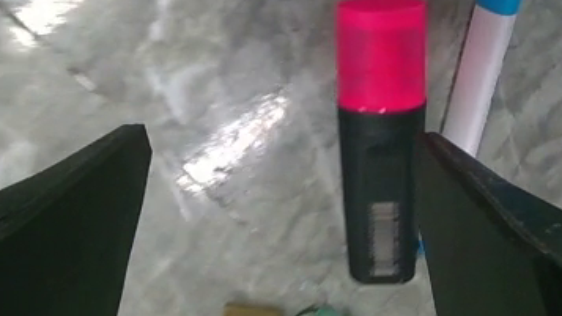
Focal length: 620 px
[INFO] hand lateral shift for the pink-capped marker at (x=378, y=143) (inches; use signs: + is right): 1.1
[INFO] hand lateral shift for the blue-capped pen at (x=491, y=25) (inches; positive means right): 2.4
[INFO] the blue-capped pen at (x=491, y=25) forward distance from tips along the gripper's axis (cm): 4.5
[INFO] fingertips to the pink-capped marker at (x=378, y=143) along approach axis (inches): 0.9
